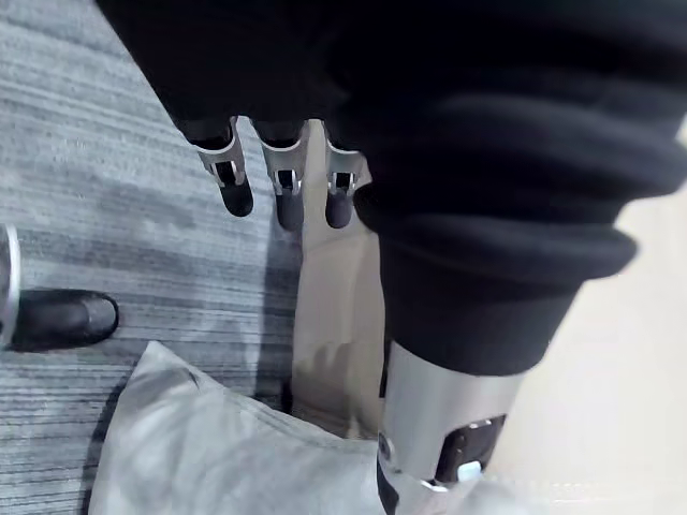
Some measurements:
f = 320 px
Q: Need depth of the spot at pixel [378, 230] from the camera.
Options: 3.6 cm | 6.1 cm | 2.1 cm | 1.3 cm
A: 6.1 cm
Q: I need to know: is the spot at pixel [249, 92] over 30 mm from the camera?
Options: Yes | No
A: Yes
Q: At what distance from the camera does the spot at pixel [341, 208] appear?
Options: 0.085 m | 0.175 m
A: 0.175 m
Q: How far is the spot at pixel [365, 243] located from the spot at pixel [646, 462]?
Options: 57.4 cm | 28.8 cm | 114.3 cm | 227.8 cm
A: 28.8 cm
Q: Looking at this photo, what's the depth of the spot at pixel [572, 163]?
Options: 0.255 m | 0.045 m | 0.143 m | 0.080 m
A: 0.045 m
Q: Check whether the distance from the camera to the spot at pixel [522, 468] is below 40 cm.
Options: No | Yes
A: Yes
